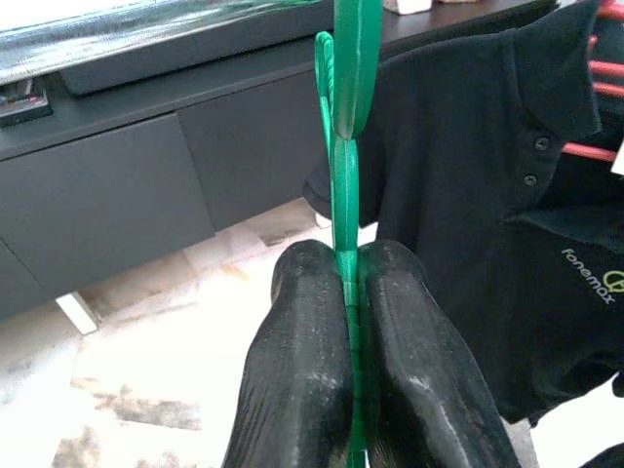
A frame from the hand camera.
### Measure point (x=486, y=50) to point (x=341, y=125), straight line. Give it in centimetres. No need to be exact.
27

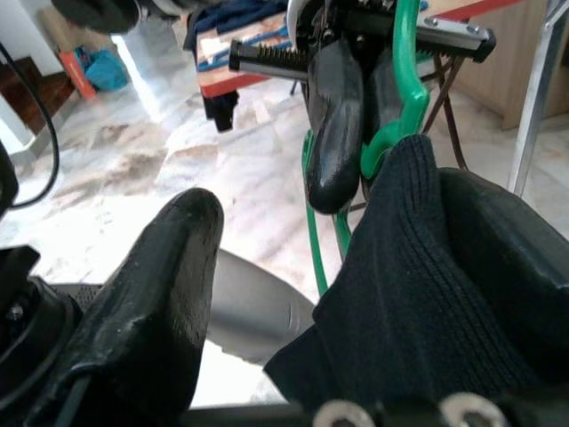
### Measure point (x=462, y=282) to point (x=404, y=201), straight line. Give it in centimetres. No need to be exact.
2

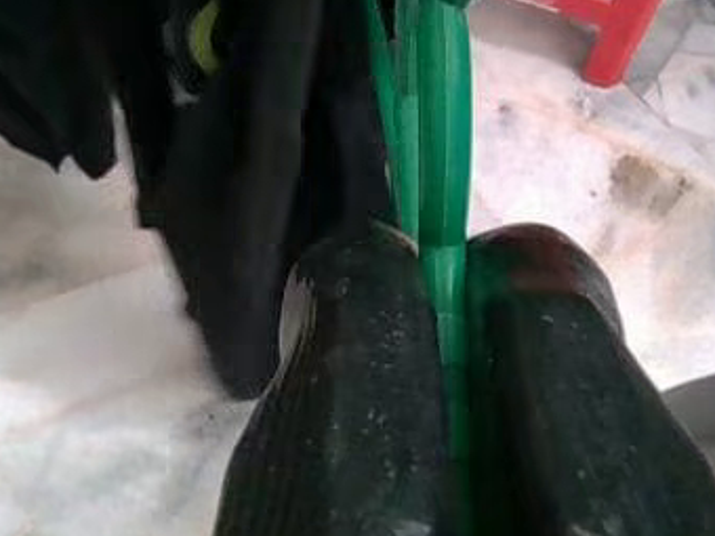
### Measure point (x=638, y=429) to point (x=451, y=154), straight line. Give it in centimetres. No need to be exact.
3

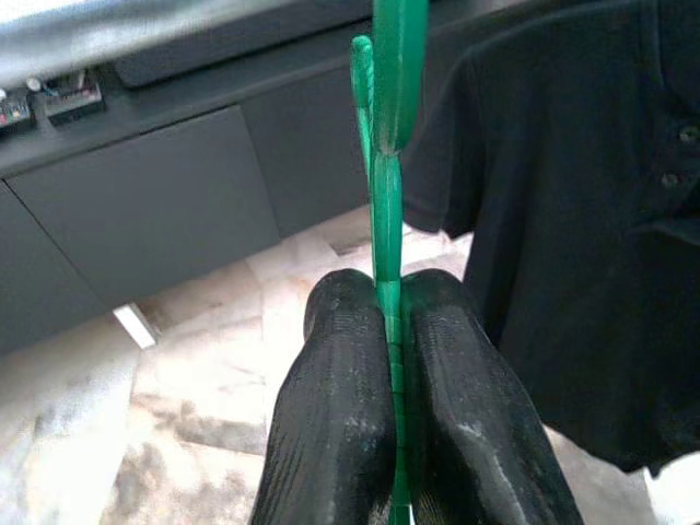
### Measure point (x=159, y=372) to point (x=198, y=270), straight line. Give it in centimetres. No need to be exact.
27

